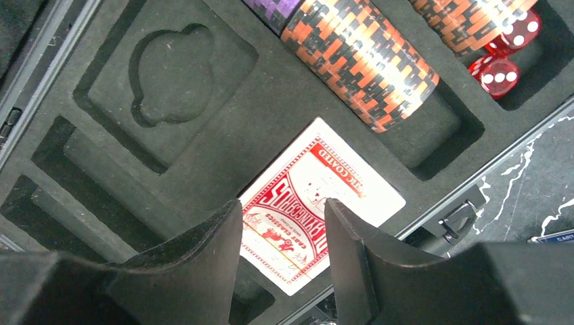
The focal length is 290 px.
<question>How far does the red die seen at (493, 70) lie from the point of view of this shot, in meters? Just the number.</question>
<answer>0.14</answer>
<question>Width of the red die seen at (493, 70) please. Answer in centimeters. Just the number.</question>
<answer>2</answer>
